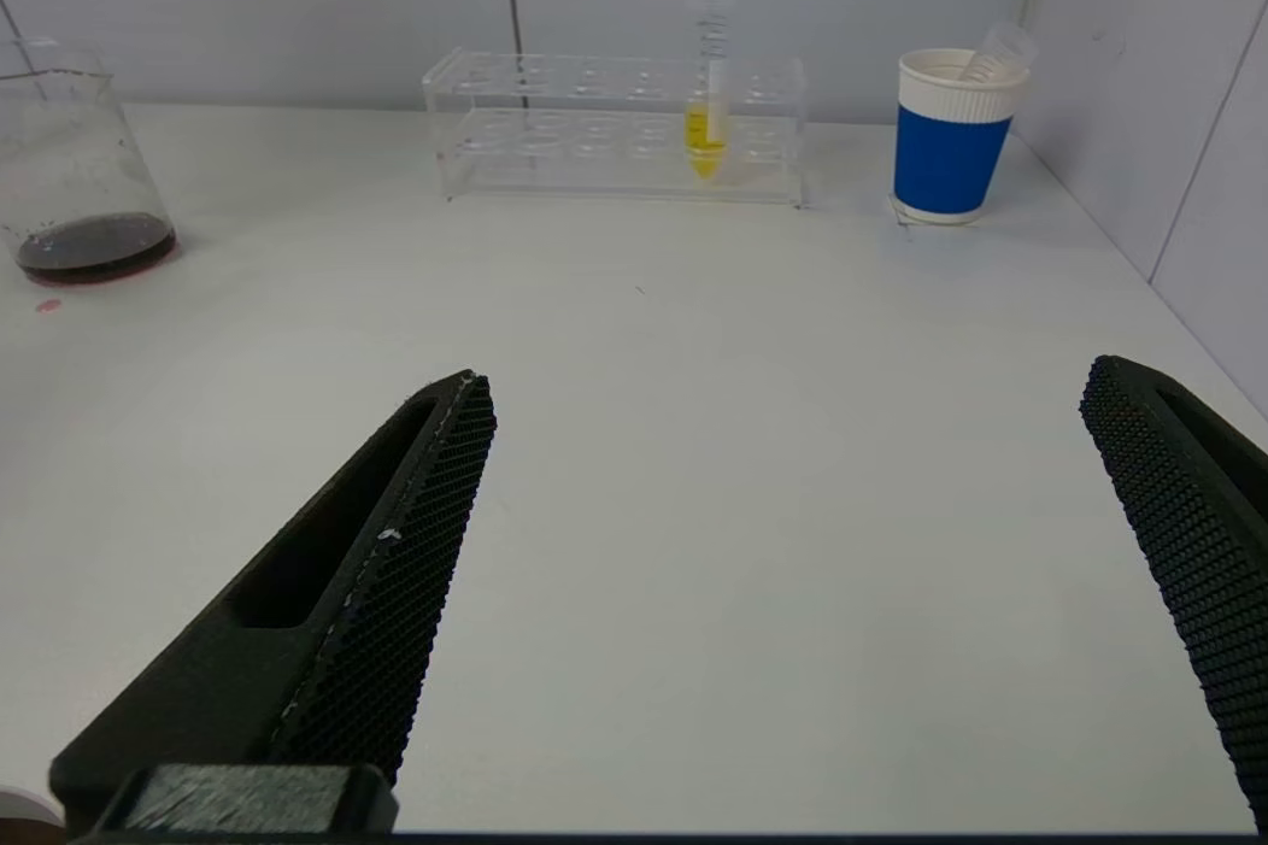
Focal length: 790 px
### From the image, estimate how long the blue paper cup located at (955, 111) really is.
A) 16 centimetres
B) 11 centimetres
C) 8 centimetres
B

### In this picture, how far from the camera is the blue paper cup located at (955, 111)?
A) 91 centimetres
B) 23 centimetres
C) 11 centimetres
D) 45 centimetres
D

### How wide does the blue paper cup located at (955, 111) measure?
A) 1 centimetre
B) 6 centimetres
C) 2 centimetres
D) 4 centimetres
B

